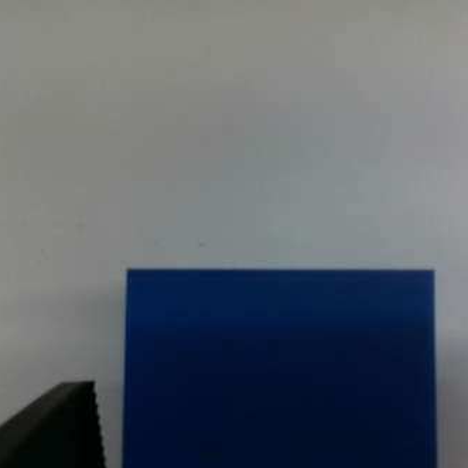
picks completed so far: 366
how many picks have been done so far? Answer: 366 picks have been completed so far.
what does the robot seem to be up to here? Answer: it might be lining up to grab something, but one photo isn't enough to be sure.
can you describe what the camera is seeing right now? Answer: there's a plain, pale grey surface with a dark blue, square-edged object at the bottom of the view. a black piece, probably part of the gripper, pokes in at the lower left corner. nothing else stands out apart from a few tiny specks on the surface.
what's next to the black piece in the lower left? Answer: a blue square-edged object is just to the right of it.
